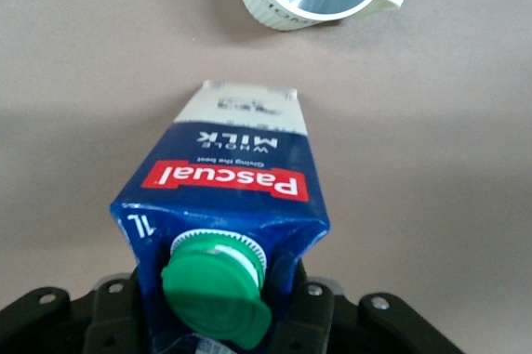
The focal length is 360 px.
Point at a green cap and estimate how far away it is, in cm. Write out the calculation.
Pixel: (215, 289)
Edges: (165, 266), (261, 299)
Apparent size = sqrt((261 - 165)**2 + (299 - 266)**2) = 102 px
Physical size ~ 2.9 cm
Distance = focal length * physical size / apparent size = 360 * 2.9 / 102 = 10.2 cm
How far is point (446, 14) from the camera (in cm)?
31.1
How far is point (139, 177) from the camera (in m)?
0.12
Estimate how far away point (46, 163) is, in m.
0.29
